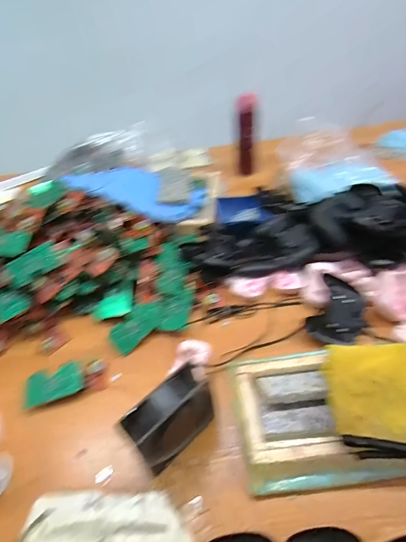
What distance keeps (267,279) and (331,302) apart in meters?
0.124

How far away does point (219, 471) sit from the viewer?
0.430 metres

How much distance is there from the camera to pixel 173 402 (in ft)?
1.235

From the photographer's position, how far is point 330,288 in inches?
23.01

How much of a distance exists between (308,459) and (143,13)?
2.728 meters

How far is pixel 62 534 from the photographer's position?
0.392 meters

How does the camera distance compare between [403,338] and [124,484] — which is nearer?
[124,484]

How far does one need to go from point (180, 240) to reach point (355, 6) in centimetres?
187.5

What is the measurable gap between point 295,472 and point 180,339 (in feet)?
0.862

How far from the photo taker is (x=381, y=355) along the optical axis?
445mm

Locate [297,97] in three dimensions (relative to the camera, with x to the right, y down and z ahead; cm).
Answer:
(65.3, -120.3, 221.1)

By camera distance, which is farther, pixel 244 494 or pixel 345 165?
pixel 345 165

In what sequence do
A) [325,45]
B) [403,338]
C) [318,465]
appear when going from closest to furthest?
[318,465]
[403,338]
[325,45]

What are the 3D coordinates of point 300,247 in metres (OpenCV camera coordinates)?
(0.198, -0.048, 0.656)

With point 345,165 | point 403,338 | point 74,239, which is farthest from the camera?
point 345,165

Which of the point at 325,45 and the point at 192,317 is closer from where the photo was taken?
the point at 192,317

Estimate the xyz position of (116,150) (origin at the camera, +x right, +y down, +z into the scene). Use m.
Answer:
(-0.255, -0.357, 0.930)

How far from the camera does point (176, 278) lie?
645 mm

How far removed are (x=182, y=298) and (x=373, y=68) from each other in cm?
194.5

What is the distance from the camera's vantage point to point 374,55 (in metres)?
1.754

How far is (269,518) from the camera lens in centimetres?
38.4

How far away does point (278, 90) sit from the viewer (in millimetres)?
2236

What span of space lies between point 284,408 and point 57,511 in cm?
32.5
